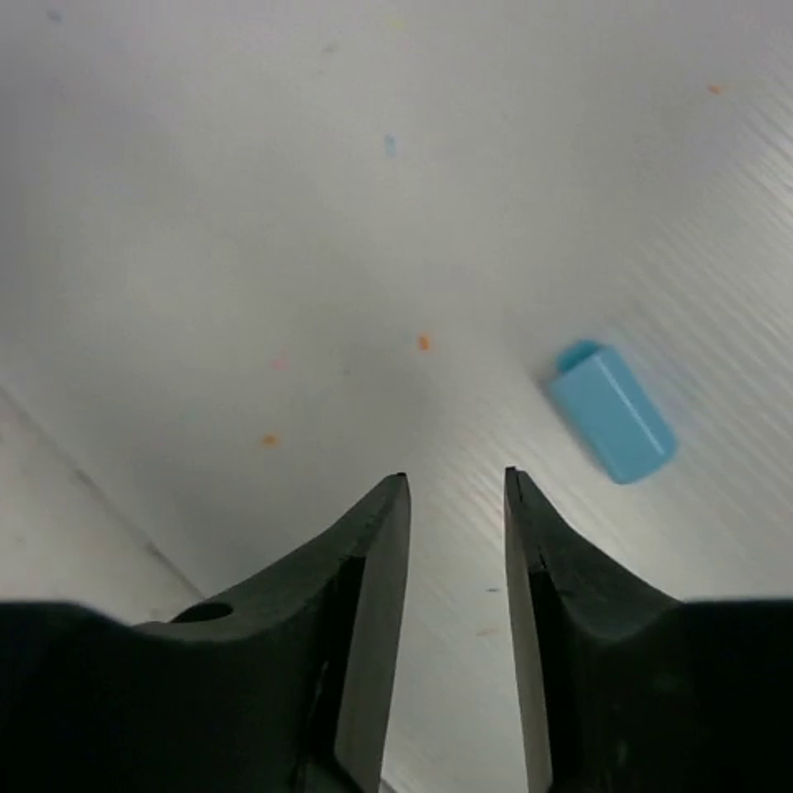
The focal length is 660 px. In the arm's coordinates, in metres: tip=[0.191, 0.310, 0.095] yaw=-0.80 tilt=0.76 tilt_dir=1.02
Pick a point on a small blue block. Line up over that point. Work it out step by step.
Small blue block: pixel (598, 395)
Where the gripper would land: (512, 428)
Error right in the picture: about 0.028 m
Error up in the picture: about 0.012 m
Picture right, in the arm's axes = (cos(yaw), sin(yaw)) = (cos(-0.80), sin(-0.80)) = (0.697, -0.717)
Picture up, in the arm's axes = (-sin(yaw), cos(yaw)) = (0.717, 0.697)
Move = error right * picture right + error up * picture up = 0.028 * (0.697, -0.717) + 0.012 * (0.717, 0.697) = (0.028, -0.012) m
Target = tip + move = (0.191, 0.310) + (0.028, -0.012) = (0.219, 0.298) m
Length of the move = sqrt(0.028^2 + (-0.012)^2) = 0.030 m
Lined up to begin with (within 0.02 m)? 0.030 >= 0.02, so no
